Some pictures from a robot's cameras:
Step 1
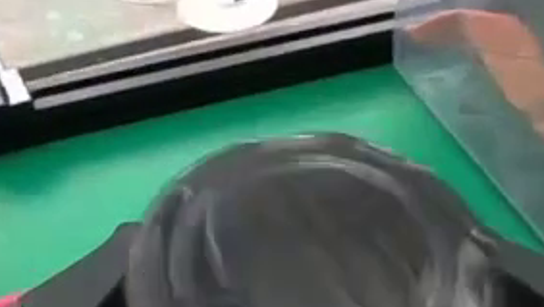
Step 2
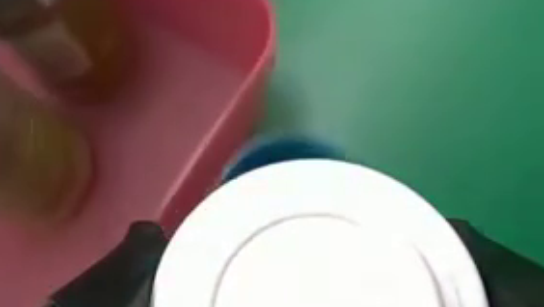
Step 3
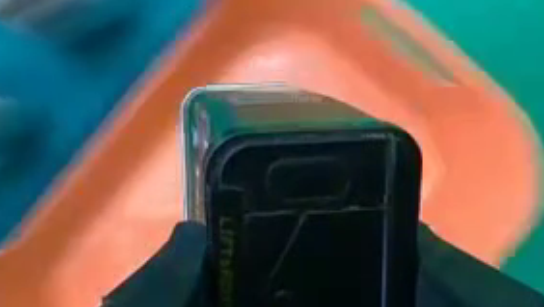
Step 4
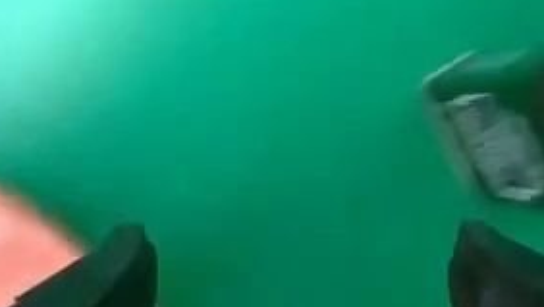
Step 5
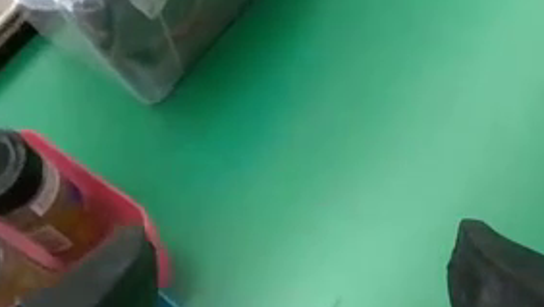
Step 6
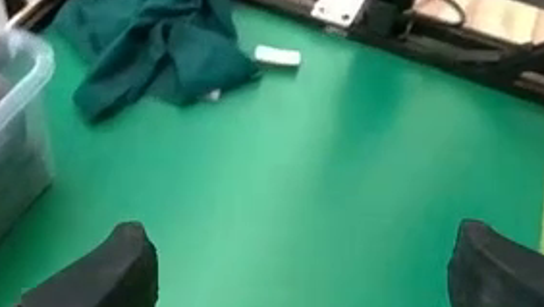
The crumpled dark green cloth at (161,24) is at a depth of 70 cm.
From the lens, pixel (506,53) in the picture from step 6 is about 73 cm away.
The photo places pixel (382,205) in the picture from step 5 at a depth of 40 cm.
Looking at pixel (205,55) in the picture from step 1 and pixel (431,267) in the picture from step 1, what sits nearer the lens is pixel (431,267) in the picture from step 1.
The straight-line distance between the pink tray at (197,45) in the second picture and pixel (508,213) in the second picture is 13 cm.
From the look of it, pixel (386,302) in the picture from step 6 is 55 cm from the camera.
